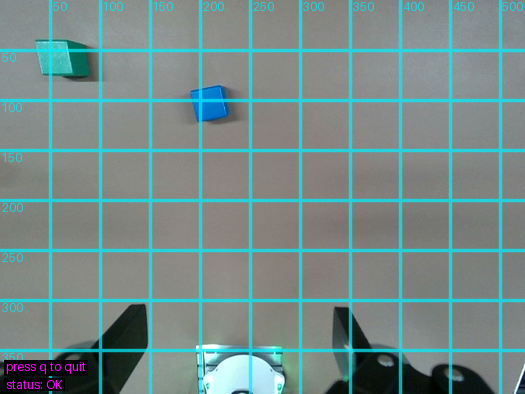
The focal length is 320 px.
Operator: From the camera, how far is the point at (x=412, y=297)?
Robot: roughly 67.4 cm
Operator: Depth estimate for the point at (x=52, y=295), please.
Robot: roughly 66.2 cm
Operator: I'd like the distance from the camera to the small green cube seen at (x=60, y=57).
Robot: roughly 47.5 cm
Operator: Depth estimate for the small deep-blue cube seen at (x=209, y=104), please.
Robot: roughly 50.4 cm
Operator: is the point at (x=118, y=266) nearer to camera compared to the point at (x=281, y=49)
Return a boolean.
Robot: false
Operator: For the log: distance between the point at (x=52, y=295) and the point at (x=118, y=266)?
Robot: roughly 16.5 cm
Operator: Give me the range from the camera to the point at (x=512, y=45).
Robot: roughly 52.5 cm
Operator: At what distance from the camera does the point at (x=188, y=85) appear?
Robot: roughly 53.8 cm
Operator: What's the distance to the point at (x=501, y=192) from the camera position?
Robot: roughly 60.3 cm
